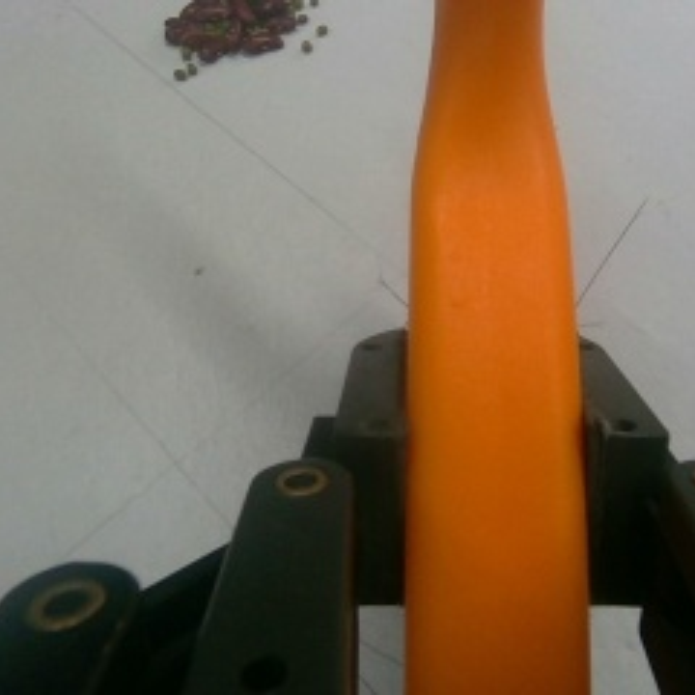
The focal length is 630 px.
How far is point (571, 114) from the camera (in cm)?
24.8
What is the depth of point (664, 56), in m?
0.26
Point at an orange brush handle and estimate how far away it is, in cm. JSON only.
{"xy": [496, 560], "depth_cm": 7.6}
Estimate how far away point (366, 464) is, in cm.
7.8
